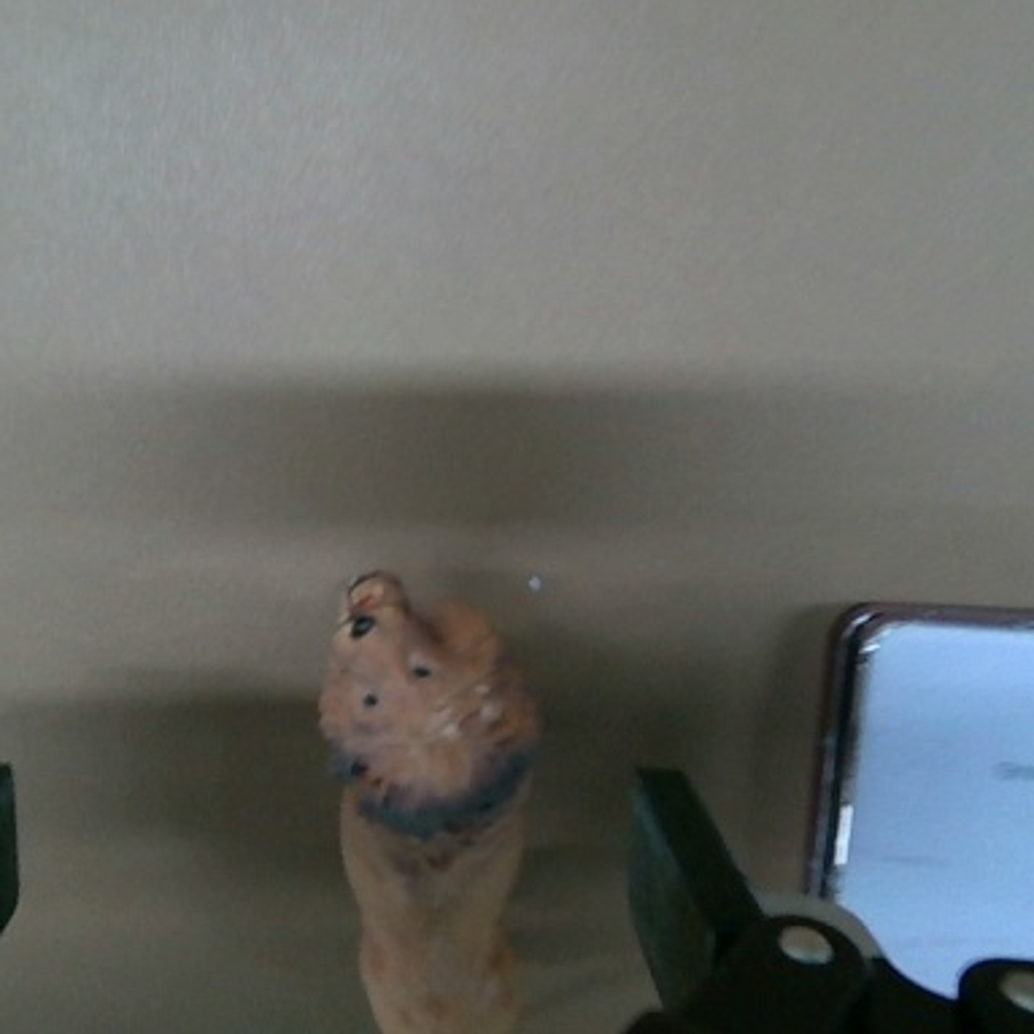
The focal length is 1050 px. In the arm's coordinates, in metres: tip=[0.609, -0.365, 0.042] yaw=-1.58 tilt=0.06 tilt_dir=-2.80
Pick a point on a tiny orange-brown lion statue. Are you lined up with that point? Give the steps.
Tiny orange-brown lion statue: at (427, 711)
Spot straight below the gripper: (336, 664)
Gap right in the image: about 0.015 m
Gap up in the image: about 0.019 m, ignoring height (the point only appears below the landing spot because of the viewpoint)
Image right, in the arm's axes = (cos(yaw), sin(yaw)) = (cos(-1.58), sin(-1.58)) = (-0.009, -1.000)
Image up, in the arm's axes = (-sin(yaw), cos(yaw)) = (1.000, -0.009)
Move = gap right * image right + gap up * image up = 0.015 * (-0.009, -1.000) + 0.019 * (1.000, -0.009) = (0.019, -0.015) m
Target = tip + move = (0.609, -0.365) + (0.019, -0.015) = (0.628, -0.380) m
Distance to move = sqrt(0.019^2 + (-0.015)^2) = 0.024 m
Lined up (within 0.02 m)? 0.024 >= 0.02, so no
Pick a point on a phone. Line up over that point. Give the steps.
Phone: at (1021, 770)
Spot straight below the gripper: (336, 664)
Gap right in the image: about 0.140 m
Gap up in the image: about -0.024 m
Image right, in the arm's axes = (cos(yaw), sin(yaw)) = (cos(-1.58), sin(-1.58)) = (-0.009, -1.000)
Image up, in the arm's axes = (-sin(yaw), cos(yaw)) = (1.000, -0.009)
Move = gap right * image right + gap up * image up = 0.140 * (-0.009, -1.000) + (-0.024) * (1.000, -0.009) = (-0.025, -0.140) m
Target = tip + move = (0.609, -0.365) + (-0.025, -0.140) = (0.584, -0.505) m
Distance to move = sqrt((-0.025)^2 + (-0.140)^2) = 0.142 m
Lined up before moving (within 0.02 m)? 0.142 >= 0.02, so no
